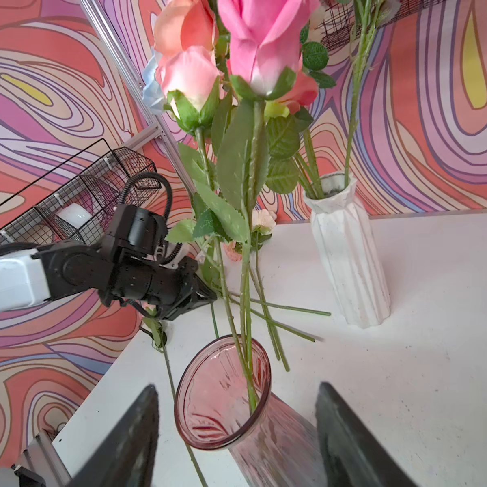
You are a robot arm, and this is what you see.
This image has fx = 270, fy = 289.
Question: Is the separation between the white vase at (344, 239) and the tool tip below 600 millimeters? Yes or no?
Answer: Yes.

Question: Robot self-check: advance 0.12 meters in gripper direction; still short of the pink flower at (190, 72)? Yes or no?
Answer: Yes.

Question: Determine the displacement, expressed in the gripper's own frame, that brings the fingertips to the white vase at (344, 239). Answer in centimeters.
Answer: Right 15.3 centimeters, down 7.2 centimeters, forward 26.3 centimeters.

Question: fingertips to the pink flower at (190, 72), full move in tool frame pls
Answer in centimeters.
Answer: Left 3.1 centimeters, up 10.4 centimeters, forward 19.5 centimeters.

